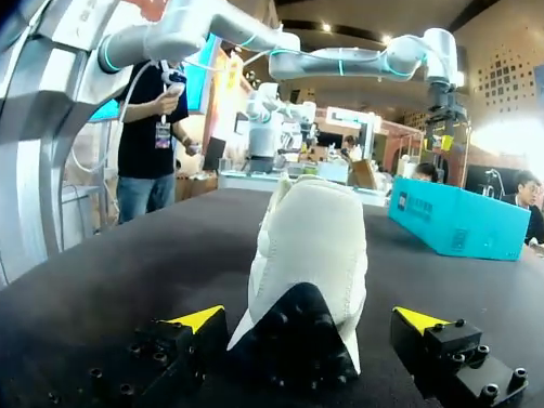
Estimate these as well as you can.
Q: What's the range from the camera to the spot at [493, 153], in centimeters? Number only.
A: 366.0
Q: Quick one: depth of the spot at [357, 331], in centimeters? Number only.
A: 16.4
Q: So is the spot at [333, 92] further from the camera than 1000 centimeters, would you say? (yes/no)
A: No
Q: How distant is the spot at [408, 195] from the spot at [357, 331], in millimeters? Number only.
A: 514
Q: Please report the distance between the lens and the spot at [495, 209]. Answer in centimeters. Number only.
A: 30.8
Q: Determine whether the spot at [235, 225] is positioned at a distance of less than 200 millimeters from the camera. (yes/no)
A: No
